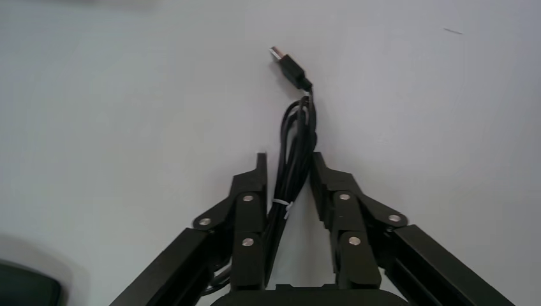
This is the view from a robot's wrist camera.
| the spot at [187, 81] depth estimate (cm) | 18.5 |
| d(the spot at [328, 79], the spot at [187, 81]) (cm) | 9.3 |
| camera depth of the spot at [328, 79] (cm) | 17.5 |
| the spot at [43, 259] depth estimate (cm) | 17.4 |
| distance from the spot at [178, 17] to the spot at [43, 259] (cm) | 18.2 |
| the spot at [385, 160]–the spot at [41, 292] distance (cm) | 22.1 |
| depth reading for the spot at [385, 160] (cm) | 16.3 |
